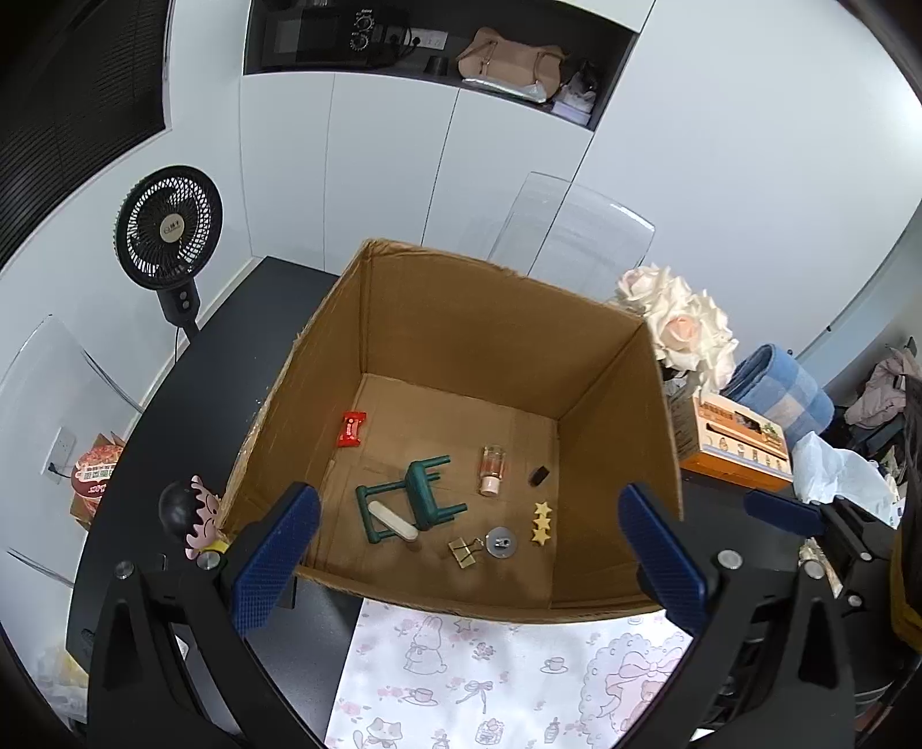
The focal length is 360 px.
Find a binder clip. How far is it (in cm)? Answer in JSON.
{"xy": [464, 551], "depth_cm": 35.0}
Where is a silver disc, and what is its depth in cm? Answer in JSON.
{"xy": [502, 542], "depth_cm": 36.4}
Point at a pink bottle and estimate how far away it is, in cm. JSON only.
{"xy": [491, 471], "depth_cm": 39.3}
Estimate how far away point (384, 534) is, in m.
0.33
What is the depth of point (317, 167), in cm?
101.7
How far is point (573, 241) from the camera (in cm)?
111.4
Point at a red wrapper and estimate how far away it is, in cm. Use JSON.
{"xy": [350, 430], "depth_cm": 38.5}
